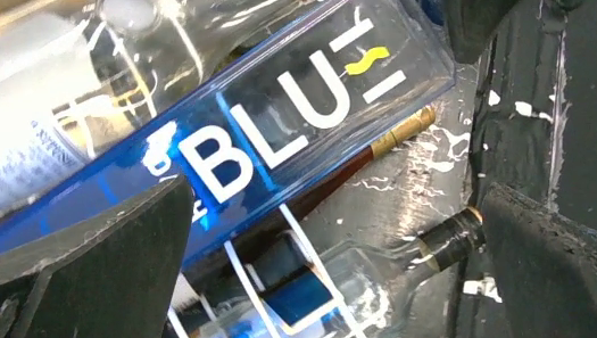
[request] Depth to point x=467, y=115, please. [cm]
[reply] Measured from the camera, point x=467, y=115 is 42.1 cm away.
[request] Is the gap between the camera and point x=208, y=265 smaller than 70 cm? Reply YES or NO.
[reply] YES
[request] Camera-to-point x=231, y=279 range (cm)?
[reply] Point x=231, y=279 sits 35.8 cm from the camera.
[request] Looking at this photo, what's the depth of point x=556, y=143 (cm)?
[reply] Point x=556, y=143 appears at a camera distance of 41.6 cm.
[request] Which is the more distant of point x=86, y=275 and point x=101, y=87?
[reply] Depth comparison of point x=86, y=275 and point x=101, y=87: the farther is point x=101, y=87.
